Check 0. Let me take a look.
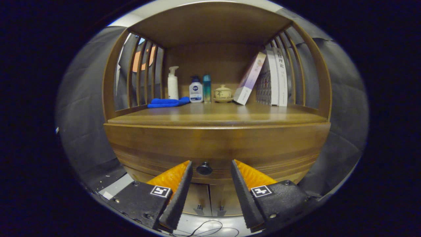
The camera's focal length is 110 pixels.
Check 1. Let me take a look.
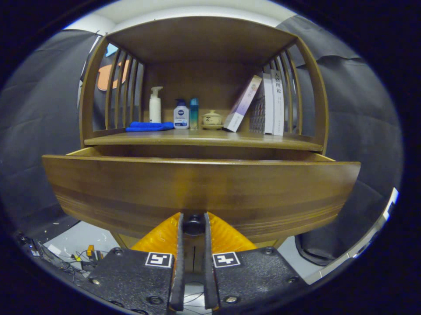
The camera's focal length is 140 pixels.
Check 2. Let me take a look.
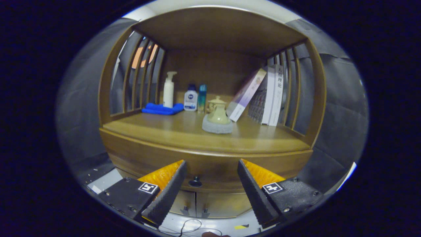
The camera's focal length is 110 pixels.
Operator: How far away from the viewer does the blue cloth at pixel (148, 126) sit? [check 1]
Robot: 42.6 cm from the camera.
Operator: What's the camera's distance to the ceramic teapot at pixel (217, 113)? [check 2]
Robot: Close to 24.4 cm.
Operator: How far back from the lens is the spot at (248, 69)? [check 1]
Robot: Around 49.8 cm.
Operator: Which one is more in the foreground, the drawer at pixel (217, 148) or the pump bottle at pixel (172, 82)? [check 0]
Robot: It's the drawer.
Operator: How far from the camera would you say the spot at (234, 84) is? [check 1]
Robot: About 52.3 cm from the camera.
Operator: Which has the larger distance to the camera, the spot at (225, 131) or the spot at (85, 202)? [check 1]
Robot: The spot at (225, 131).
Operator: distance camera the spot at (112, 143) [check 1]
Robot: I'd estimate 24.1 cm.
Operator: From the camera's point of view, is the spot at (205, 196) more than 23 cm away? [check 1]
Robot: no
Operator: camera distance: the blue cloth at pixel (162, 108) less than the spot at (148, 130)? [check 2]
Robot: no
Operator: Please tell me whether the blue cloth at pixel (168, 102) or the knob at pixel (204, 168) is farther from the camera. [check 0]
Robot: The blue cloth lies farther out.
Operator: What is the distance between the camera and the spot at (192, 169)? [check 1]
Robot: Somewhere near 13.0 cm.
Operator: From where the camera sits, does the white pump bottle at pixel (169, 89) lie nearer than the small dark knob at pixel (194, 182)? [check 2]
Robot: no
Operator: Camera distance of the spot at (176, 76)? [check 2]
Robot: About 45.7 cm.
